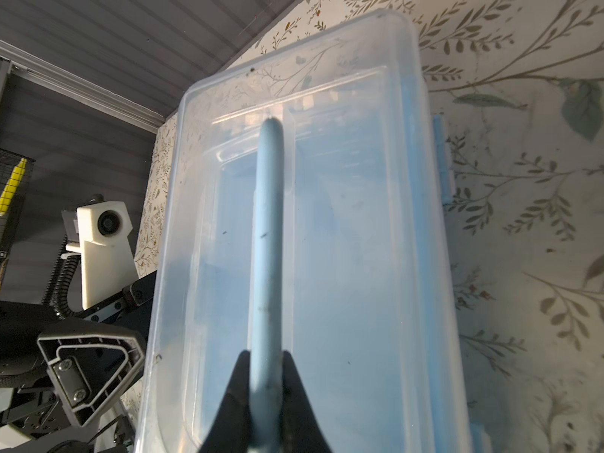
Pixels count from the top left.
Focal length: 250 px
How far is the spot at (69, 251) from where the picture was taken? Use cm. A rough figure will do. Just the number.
20
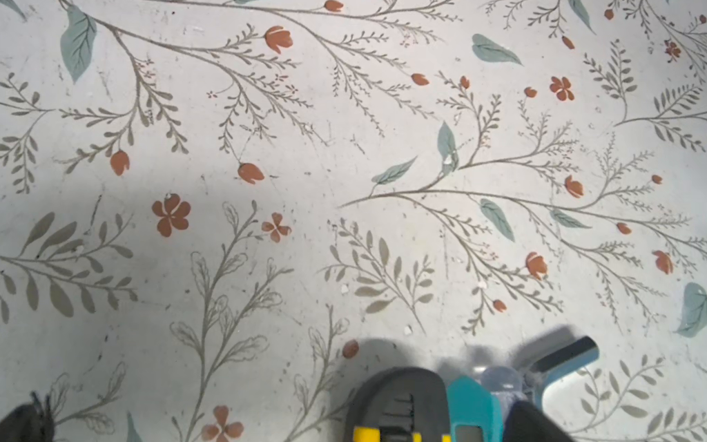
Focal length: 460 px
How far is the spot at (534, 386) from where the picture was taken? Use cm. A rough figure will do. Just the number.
22
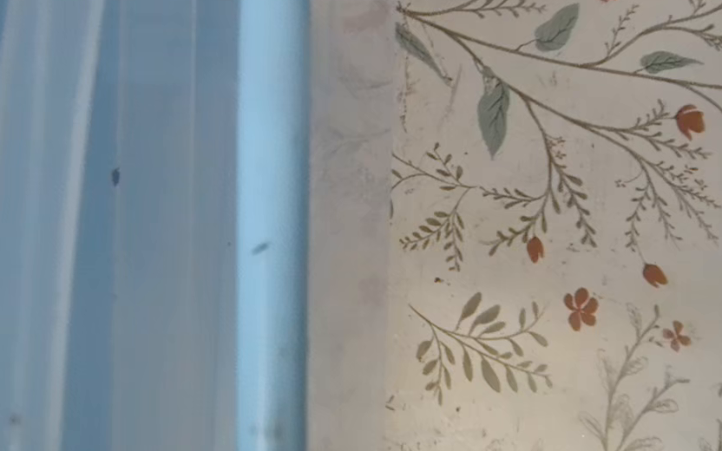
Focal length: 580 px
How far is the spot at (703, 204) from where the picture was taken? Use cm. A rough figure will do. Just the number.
30
